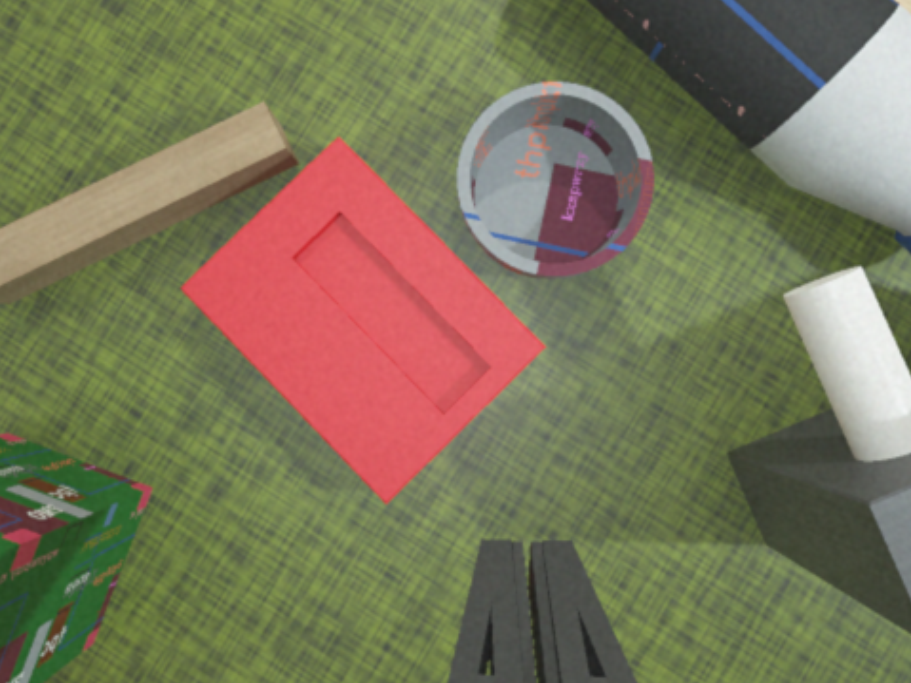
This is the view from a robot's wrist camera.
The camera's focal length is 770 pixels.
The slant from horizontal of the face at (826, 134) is 49°.
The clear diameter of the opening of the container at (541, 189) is 4 cm.
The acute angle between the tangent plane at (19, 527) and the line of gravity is 0°.
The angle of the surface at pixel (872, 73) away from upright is 80°.
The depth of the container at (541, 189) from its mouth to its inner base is 2 cm.
